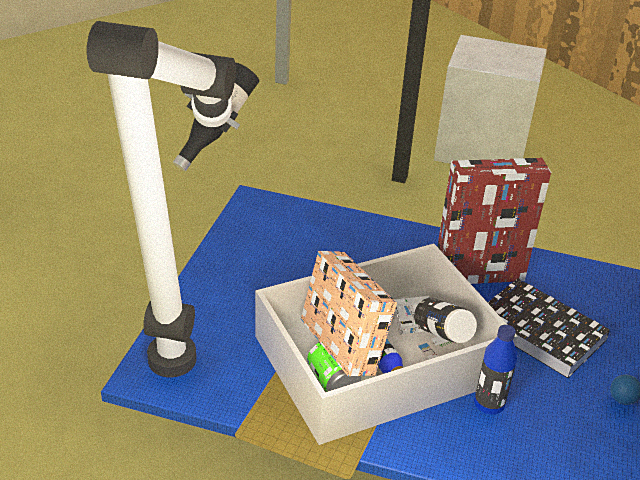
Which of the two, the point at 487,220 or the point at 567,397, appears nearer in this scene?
the point at 567,397

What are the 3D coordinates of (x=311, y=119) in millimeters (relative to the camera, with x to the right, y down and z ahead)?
(-36, -507, 3785)

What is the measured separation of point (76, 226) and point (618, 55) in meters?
2.487

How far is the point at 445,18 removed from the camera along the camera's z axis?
4.682 metres

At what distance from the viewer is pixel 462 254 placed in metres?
1.907

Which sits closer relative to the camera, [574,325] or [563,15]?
[574,325]

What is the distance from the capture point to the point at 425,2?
9.811 ft

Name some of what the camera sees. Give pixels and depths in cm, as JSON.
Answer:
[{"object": "card", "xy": [438, 347], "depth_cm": 179.5}, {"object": "ball", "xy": [625, 389], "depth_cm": 166.8}]

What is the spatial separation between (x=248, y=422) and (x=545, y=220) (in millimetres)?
1961

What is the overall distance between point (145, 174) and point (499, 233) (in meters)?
0.830

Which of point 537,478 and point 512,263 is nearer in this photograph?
point 537,478

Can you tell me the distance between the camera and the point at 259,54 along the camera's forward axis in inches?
167.08

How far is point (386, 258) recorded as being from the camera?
1.826 m

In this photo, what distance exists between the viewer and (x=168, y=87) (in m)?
3.944

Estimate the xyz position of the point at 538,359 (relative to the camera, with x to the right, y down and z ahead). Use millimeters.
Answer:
(434, 237, 1785)

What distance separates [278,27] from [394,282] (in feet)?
7.379

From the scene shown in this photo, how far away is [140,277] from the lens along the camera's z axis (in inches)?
115.02

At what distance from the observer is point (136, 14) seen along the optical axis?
4.531 meters
